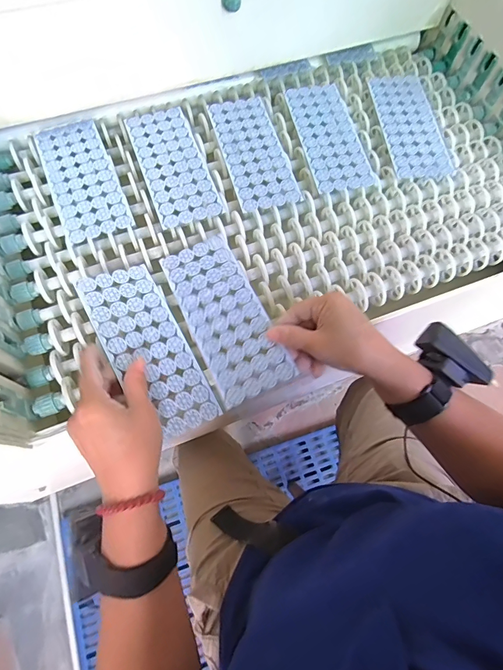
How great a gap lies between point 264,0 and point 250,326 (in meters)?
0.49

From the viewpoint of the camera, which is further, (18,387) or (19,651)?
(19,651)

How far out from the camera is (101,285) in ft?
1.34

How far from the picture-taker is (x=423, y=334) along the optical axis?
380 millimetres

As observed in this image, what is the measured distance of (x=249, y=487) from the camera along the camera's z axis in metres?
0.63

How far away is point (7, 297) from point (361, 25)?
2.069 ft

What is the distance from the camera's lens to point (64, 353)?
1.372 feet

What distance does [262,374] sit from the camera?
384 mm

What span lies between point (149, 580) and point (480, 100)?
756mm

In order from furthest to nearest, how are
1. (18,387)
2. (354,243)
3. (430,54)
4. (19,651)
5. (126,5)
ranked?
(19,651)
(430,54)
(126,5)
(354,243)
(18,387)

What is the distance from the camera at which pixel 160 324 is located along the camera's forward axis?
0.41 meters

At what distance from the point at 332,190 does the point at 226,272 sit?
189 millimetres

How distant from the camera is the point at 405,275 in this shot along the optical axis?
0.47 metres

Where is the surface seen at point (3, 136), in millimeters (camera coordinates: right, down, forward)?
(-342, -273, 533)

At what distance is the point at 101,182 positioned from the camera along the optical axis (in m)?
0.48

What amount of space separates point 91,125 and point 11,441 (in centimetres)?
42.0

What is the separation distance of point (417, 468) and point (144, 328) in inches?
16.33

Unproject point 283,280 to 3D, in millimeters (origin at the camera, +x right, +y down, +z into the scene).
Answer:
(38, -64, 452)

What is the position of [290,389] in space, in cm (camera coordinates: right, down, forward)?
(13.7, 19.1, 134.3)

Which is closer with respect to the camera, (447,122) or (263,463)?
(447,122)

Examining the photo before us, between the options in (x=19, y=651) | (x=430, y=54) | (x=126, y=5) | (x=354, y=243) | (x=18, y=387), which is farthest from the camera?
(x=19, y=651)

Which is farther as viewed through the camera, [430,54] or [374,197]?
[430,54]

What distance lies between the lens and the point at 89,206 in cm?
46.9
